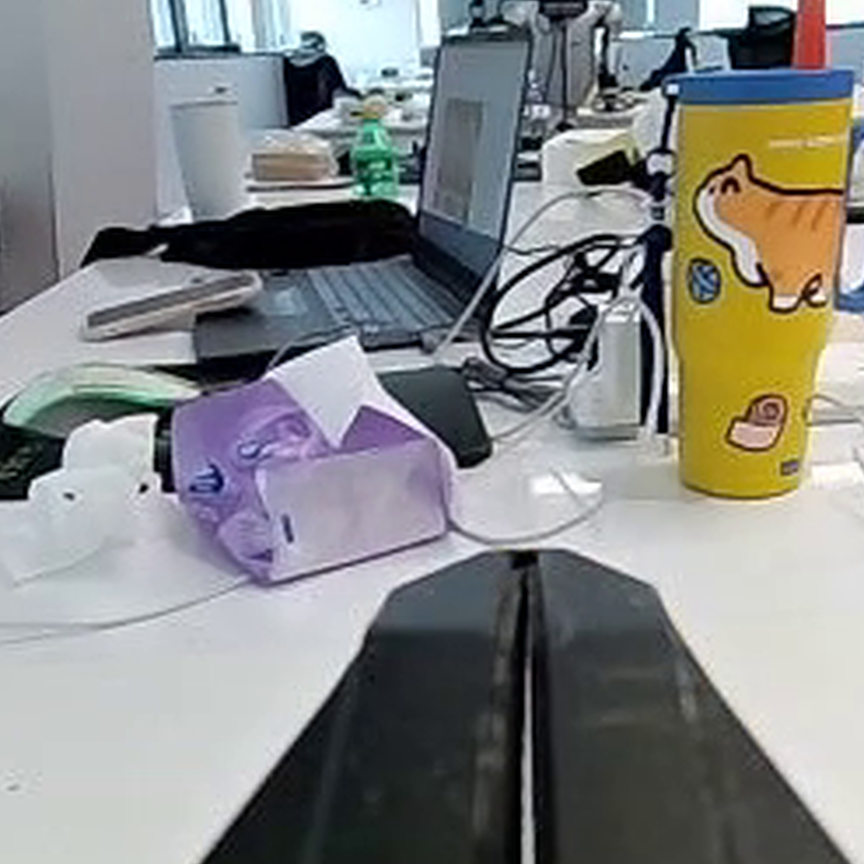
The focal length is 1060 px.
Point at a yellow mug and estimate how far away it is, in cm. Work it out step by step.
Pixel: (764, 138)
Endpoints: (782, 489), (800, 70)
Size in the image = √((800 − 782)² + (489 − 70)²) = 419 px
Actual size ≈ 20.5 cm
Depth = focal length × actual size ÷ size in the image = 1060 × 20.5 ÷ 419 = 51.9 cm
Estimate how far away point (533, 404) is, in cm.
72.3
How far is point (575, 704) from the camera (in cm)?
7.1
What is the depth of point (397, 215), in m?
1.231
